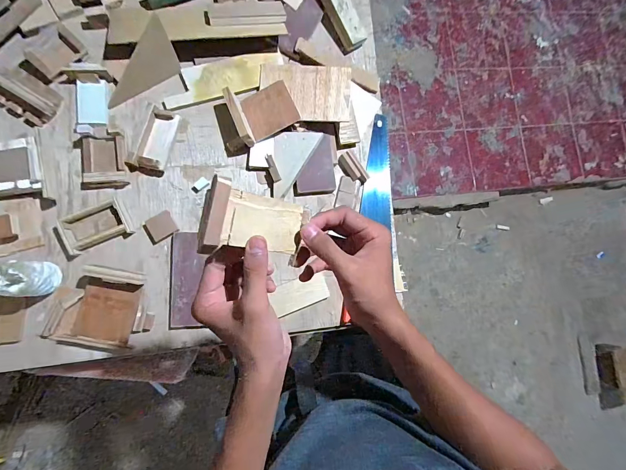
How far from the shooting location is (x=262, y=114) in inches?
27.97

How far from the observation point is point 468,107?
1.552 metres

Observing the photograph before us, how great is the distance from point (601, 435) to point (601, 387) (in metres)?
0.235

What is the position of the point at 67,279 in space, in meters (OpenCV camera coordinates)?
(-0.489, 0.089, 0.633)

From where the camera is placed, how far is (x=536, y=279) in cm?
162.4

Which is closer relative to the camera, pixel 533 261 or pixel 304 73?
pixel 304 73

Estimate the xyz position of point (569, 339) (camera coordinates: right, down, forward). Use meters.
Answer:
(1.281, 0.521, 1.585)

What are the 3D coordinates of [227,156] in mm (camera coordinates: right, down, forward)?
(-195, -179, 722)

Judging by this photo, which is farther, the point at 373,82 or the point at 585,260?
the point at 585,260

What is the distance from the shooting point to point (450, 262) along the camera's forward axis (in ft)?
5.042

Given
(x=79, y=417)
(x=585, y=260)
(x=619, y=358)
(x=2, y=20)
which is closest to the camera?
(x=2, y=20)

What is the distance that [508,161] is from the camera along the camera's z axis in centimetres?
155.1

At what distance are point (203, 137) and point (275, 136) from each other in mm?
161

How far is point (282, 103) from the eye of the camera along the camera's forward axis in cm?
70.2

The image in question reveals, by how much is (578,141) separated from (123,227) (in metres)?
2.042

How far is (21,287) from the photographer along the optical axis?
53.4 cm

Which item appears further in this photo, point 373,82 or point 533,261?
point 533,261

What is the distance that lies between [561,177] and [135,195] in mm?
1871

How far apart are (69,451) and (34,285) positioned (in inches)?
44.28

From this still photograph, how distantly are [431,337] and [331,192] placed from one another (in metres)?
1.099

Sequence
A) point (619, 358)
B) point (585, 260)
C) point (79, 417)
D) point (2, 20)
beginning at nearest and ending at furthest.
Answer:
1. point (2, 20)
2. point (79, 417)
3. point (619, 358)
4. point (585, 260)

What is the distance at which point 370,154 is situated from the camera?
784 mm

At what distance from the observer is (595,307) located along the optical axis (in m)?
1.596
